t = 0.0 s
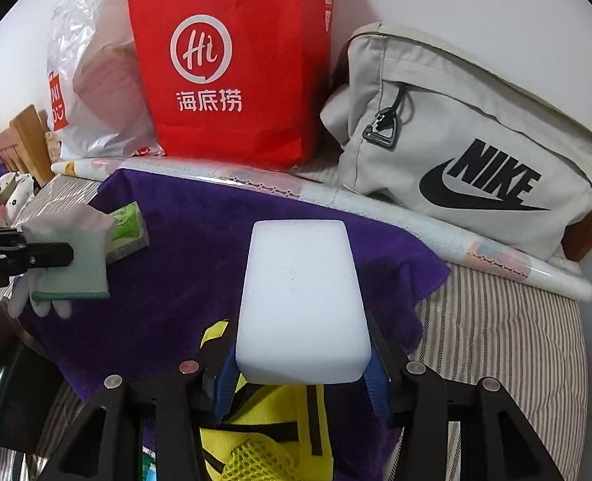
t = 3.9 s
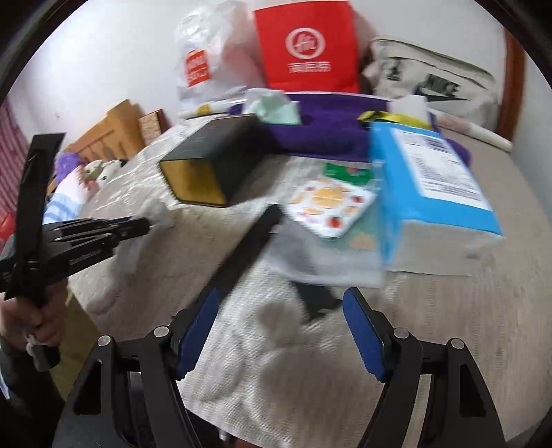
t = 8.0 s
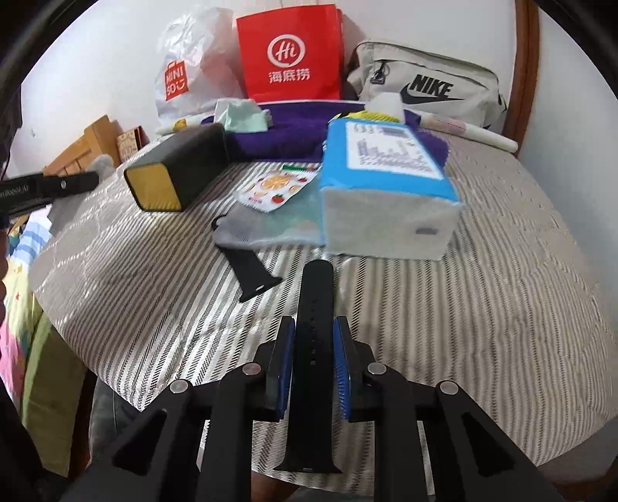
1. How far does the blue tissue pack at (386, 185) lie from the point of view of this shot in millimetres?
125
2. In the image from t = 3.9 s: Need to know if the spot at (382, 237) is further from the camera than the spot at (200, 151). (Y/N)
N
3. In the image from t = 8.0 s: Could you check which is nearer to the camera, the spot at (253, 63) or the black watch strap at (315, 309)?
black watch strap at (315, 309)
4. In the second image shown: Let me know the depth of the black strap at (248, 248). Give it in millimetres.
179
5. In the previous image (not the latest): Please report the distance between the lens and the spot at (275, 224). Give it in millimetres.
187
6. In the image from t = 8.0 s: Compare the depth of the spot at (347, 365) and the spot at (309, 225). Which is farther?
spot at (309, 225)
